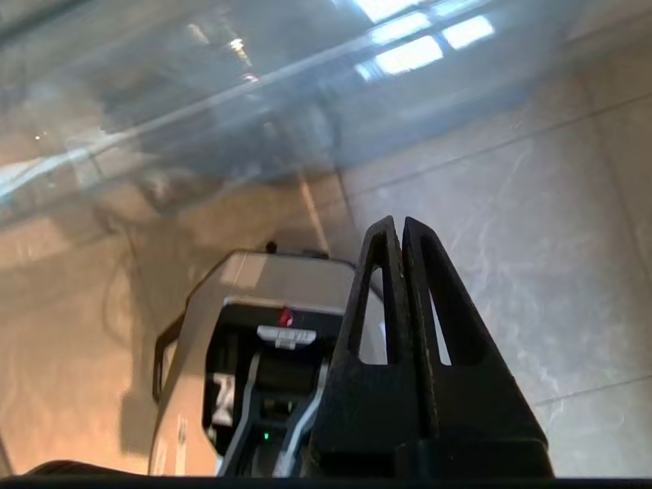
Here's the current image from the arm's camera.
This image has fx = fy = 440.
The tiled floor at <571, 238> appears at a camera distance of 0.983 m.
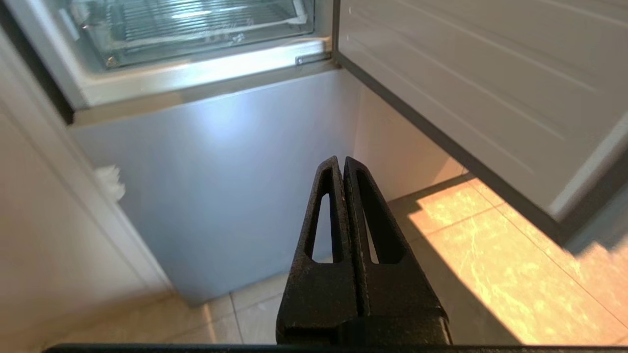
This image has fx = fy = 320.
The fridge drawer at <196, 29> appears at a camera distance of 0.677 m.
